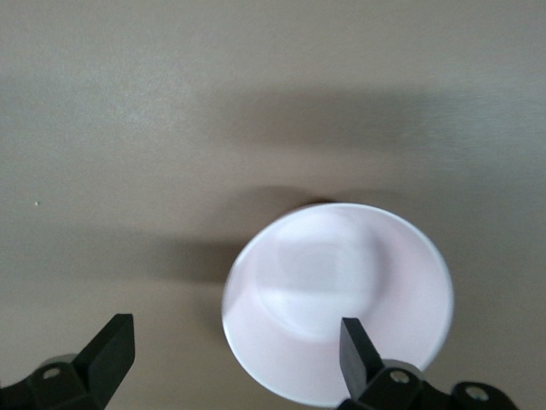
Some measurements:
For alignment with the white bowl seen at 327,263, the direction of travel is right.
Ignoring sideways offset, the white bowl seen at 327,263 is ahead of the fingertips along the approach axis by 5.0 centimetres.
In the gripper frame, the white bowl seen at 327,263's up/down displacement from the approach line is 2.2 centimetres up.
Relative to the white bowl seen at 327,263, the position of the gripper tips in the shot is lower.
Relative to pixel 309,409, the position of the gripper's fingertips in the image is higher.
